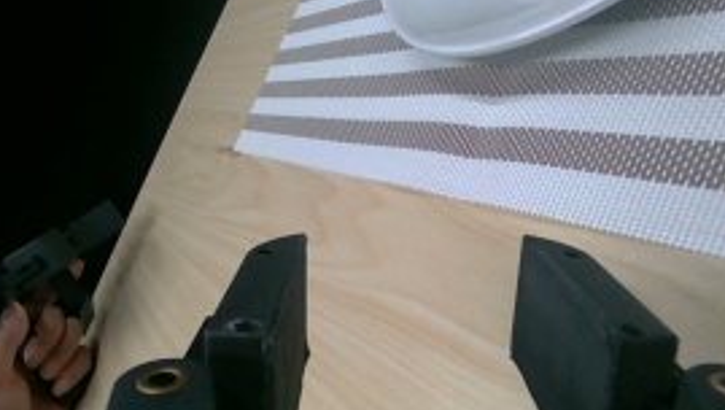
Question: What depth would a depth sensor at the camera report for the point at (556, 219)? Answer in millimeters. Number only.
Answer: 158

Question: What's the distance from my viewpoint to the point at (138, 244)? Answer in millimeters. Number only.
Answer: 481

Question: What depth does the camera see the point at (95, 370) at? Answer in millimeters. Number only.
Answer: 439

Question: If I'm looking through this camera, how far away is the point at (332, 362)? Answer in millimeters. Number only.
Answer: 211

Question: Which one's nearer, the point at (17, 308) or the point at (405, 187)?
Answer: point at (405, 187)

Question: distance camera the point at (408, 227)
Answer in millimeters. Number only.
Answer: 208

